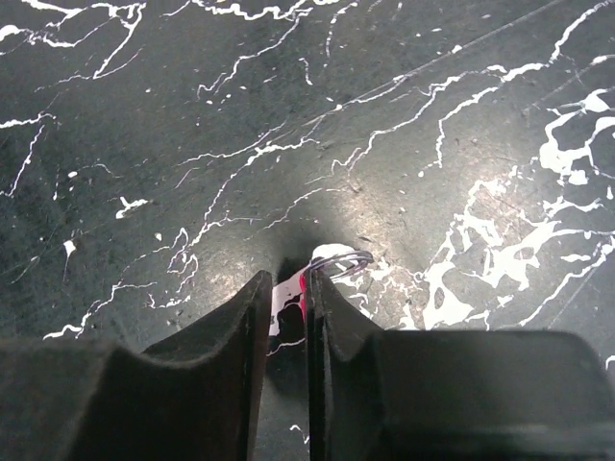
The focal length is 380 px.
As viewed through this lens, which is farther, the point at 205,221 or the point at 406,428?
the point at 205,221

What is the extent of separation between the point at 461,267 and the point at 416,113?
0.236 feet

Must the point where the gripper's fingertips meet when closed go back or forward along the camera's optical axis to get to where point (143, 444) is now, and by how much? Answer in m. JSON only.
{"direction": "back", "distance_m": 0.106}

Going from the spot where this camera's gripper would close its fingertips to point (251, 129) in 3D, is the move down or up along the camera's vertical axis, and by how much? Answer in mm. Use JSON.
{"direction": "up", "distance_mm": 65}

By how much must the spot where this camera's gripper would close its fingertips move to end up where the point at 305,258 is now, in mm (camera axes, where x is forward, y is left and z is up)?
(22, -7, 6)

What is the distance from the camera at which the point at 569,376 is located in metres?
0.032

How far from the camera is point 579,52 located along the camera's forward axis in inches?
6.58

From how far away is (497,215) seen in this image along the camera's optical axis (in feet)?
0.551

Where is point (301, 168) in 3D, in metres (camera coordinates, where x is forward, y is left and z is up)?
(0.171, 0.003, 0.030)

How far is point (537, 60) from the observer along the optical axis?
0.551 ft

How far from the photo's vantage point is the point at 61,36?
17.6 cm

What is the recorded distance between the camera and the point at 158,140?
6.84 inches

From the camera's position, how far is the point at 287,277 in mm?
171

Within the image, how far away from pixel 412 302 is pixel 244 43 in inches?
5.53

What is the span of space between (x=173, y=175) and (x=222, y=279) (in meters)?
0.053

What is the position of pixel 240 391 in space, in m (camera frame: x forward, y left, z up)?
(0.088, 0.016, -0.037)

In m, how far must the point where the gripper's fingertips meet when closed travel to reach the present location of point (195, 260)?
0.050

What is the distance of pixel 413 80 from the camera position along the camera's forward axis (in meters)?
0.170

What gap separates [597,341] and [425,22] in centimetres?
16.2

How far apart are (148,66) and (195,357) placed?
15.8 centimetres

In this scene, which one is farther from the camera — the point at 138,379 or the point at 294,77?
the point at 294,77

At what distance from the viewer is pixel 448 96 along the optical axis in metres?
0.169

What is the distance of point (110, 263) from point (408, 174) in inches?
5.63

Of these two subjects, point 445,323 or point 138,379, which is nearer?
point 138,379

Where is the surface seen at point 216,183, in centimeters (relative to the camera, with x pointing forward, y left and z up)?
(17.3, 4.2, 2.3)
